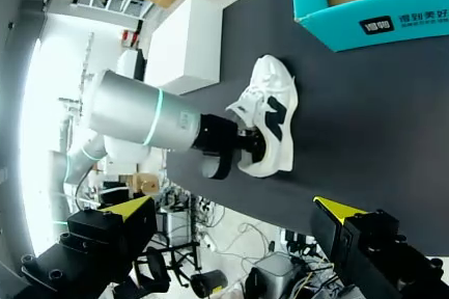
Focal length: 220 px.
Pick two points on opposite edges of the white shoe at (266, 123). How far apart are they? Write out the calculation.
Real span ≈ 25.8 cm
Edge pixels: (255, 65), (276, 172)
Span in pixels = sqrt((276 - 255)^2 + (172 - 65)^2) = 109 px
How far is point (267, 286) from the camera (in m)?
0.98
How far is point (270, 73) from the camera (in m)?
0.48
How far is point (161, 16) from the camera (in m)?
3.63
